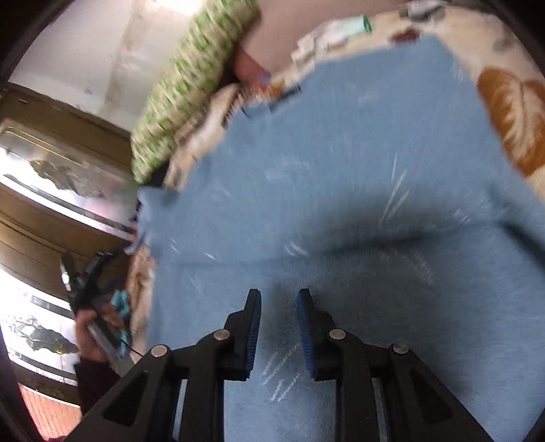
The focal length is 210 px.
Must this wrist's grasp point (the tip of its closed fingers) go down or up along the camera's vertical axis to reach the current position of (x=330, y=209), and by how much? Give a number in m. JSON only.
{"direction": "up", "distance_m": 0.057}

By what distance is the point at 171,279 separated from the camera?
0.926 feet

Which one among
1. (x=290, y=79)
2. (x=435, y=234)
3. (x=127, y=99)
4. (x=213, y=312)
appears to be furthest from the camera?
(x=127, y=99)

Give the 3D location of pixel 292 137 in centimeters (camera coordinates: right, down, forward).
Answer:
(1.7, -10.8, 20.3)

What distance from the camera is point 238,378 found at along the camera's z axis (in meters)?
0.067

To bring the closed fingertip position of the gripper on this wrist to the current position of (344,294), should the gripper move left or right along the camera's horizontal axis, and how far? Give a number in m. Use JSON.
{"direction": "right", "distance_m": 0.039}

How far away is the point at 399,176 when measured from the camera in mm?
113

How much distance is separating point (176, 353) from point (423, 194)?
0.151 meters

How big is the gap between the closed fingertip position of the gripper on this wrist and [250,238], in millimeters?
76

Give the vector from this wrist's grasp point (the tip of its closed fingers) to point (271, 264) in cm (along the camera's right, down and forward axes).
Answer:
(-0.5, -1.7, 3.4)

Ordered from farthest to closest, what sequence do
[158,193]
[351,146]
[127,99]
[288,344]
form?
[127,99], [158,193], [351,146], [288,344]

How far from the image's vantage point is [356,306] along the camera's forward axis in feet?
0.352

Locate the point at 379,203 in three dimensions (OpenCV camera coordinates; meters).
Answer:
(0.064, -0.022, 0.118)

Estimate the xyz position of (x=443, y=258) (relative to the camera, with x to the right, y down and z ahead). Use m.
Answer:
(0.085, 0.010, 0.082)

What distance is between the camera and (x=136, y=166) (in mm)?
552

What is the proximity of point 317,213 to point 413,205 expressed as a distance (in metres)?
0.068

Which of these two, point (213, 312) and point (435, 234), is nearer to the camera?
point (435, 234)

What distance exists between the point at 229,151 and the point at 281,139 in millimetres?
117

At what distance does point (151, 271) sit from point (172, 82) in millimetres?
455

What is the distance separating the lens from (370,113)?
143 mm

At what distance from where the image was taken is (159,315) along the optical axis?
0.279 m

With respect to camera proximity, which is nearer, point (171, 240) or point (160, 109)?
point (171, 240)

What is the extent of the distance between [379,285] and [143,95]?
4.161ft

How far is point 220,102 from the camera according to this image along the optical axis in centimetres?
42.3

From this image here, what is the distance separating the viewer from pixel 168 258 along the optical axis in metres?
0.317

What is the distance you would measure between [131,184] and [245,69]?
947 mm

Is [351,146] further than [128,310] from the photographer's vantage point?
No
